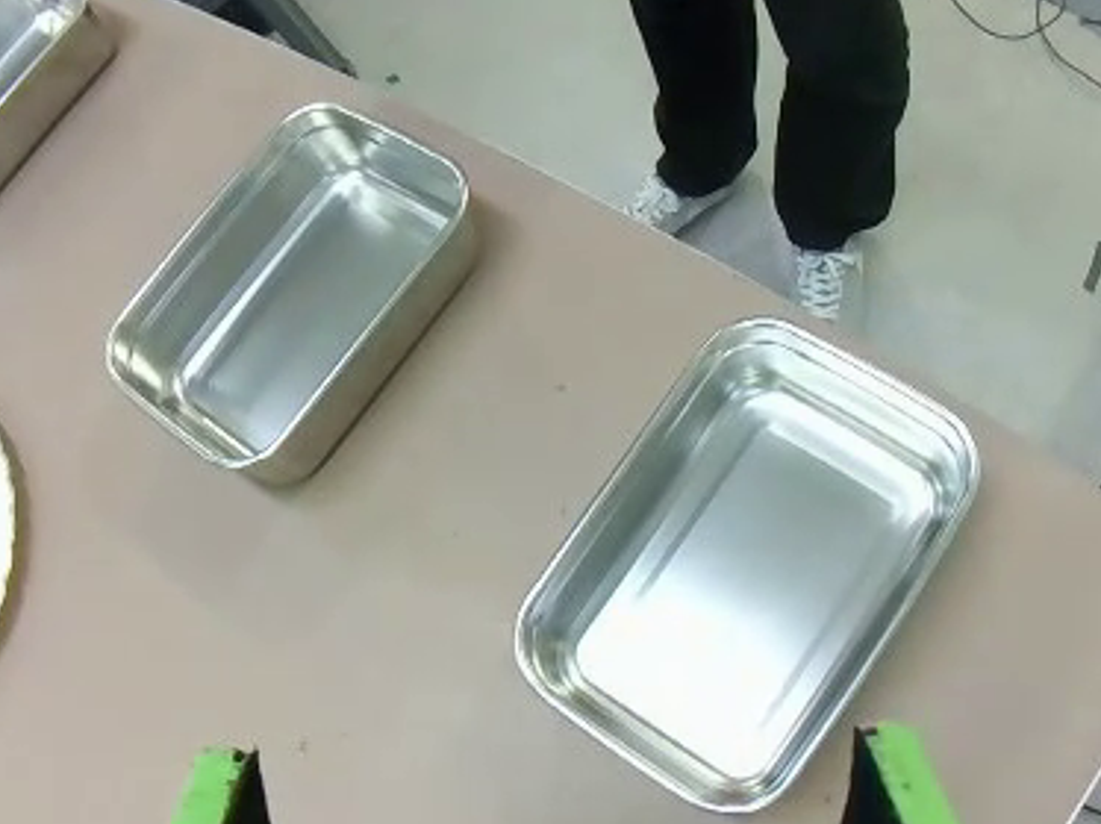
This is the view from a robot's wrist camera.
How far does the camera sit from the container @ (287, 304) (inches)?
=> 22.2 in
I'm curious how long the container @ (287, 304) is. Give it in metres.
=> 0.192 m
